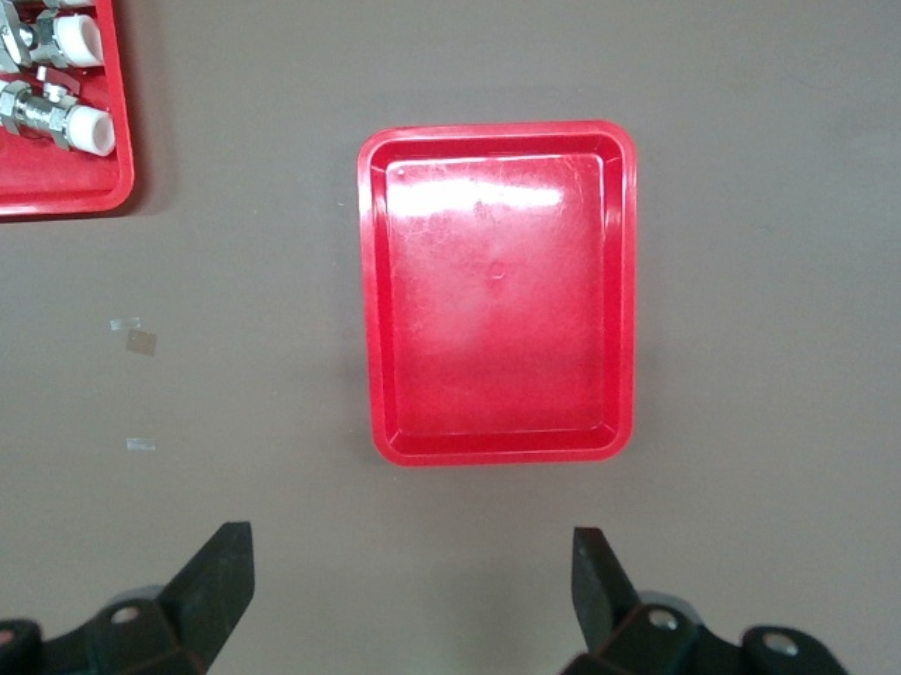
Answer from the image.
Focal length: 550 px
true width of the plain red tray: 26.6 cm.
